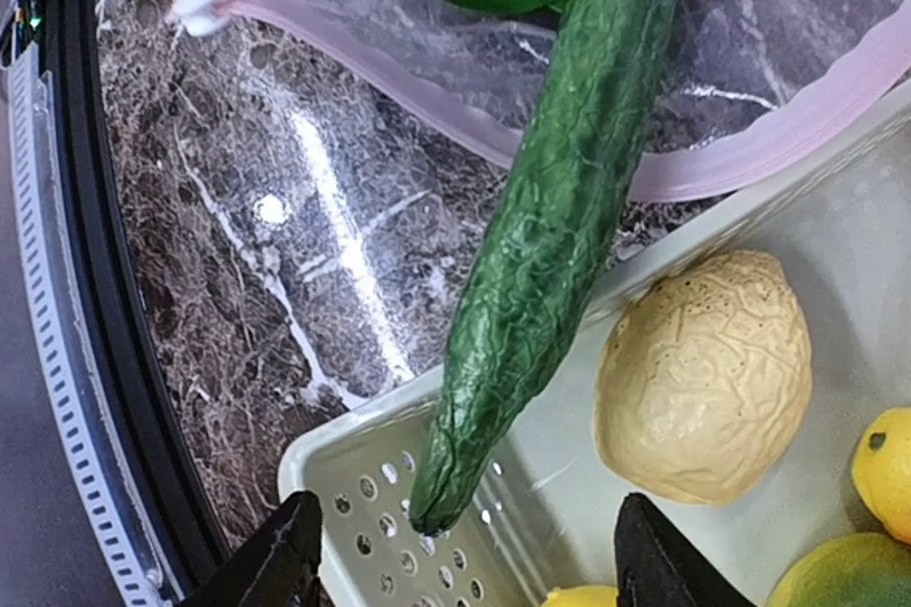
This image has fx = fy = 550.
Would you agree or disagree that, from the camera's view, the lemon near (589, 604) is not on the gripper's left? Answer in JSON. Answer: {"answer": "agree"}
If a grayscale depth render shows close things white and distant things black, which would be whiter, the lemon or the cucumber? Answer in JSON. Answer: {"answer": "the cucumber"}
If this photo were flipped upside down, would the lemon appear above the cucumber? Answer in JSON. Answer: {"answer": "yes"}
